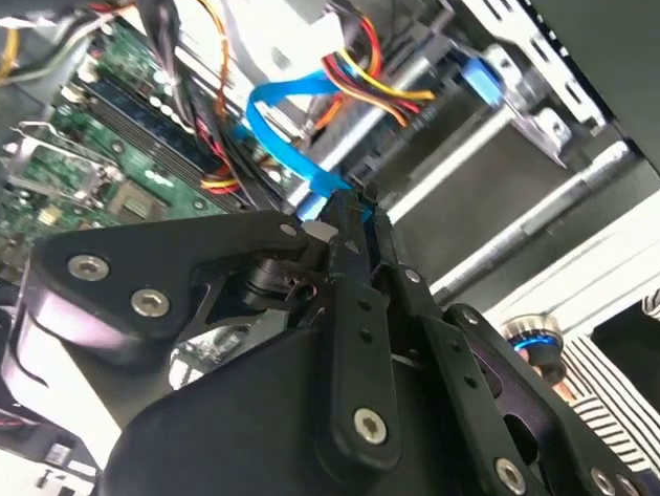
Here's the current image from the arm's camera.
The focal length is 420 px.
Input: Which one is farther, camera-wise: the point at <443, 33> or the point at <523, 386>?
Output: The point at <443, 33>.
Input: distance camera the point at <361, 328>
Output: 0.082 m.
Input: Judging by depth only, is the point at <166, 270> nearer to the viewer than the point at <455, 11>?
Output: Yes.
Input: Give me the depth of the point at <175, 281>.
Output: 0.076 m.
Input: How far does the camera sit from the point at <622, 326>?
Output: 0.507 m.
Input: Estimate the real-world distance between the point at <443, 33> and the point at <523, 386>.
Output: 0.150 m.
Input: what's the real distance the point at <622, 326> to the point at <166, 270>
Output: 0.588 m.
Input: What is the Euclidean distance between the point at <361, 328> and the point at <175, 281>?
Output: 0.037 m.
